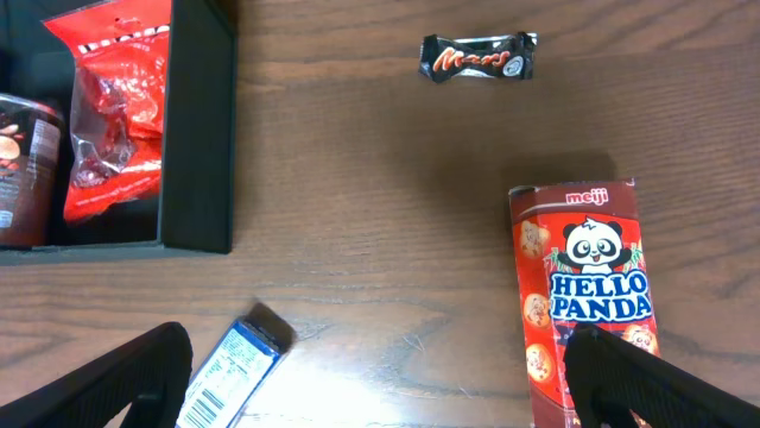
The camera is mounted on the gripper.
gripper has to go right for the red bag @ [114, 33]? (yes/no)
No.

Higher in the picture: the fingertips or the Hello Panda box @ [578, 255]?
The Hello Panda box @ [578, 255].

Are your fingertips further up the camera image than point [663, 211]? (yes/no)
No.

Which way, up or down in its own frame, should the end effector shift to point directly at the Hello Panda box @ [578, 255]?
Down.

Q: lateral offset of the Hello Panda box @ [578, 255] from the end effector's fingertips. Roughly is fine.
12 cm right.

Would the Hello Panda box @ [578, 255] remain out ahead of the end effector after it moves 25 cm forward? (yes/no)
No.

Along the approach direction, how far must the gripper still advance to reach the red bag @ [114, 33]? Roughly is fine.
23 cm.

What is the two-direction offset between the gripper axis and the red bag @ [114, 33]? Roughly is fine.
19 cm left, 7 cm up.

